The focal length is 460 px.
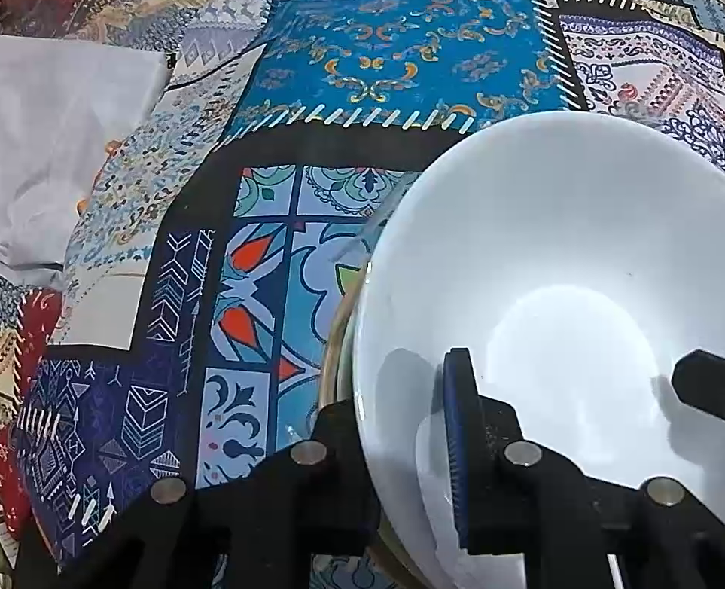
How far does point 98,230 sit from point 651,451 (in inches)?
11.83

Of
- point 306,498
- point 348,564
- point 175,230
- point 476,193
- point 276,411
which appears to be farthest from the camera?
point 175,230

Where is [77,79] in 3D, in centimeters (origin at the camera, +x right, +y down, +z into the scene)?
(-31.3, -21.4, 38.6)

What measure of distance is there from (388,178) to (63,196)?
14.10 inches

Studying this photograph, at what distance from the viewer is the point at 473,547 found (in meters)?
0.07

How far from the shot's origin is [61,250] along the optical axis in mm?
372

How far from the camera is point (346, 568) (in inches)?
5.71

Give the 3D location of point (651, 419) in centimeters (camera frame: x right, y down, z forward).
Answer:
(9.6, 4.5, 13.1)

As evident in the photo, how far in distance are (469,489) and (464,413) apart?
2.1 cm

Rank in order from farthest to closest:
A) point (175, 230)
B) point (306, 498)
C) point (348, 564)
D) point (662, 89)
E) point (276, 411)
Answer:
point (662, 89) → point (175, 230) → point (276, 411) → point (348, 564) → point (306, 498)

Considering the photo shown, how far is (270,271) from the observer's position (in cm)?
19.3

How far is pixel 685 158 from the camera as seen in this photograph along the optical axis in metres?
0.12

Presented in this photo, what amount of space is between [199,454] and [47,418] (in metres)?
0.09

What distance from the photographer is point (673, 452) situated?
0.414 ft

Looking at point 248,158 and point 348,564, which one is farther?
point 248,158

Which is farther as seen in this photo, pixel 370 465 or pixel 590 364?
pixel 590 364

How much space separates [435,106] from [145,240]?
0.17m

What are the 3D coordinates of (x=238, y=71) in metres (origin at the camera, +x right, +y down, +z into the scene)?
(-0.100, -0.166, 0.316)

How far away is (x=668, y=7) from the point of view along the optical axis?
392mm

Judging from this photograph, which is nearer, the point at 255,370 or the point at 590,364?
the point at 590,364

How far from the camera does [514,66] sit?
25.5 cm

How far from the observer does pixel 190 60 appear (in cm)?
37.6

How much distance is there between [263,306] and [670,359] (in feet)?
0.52
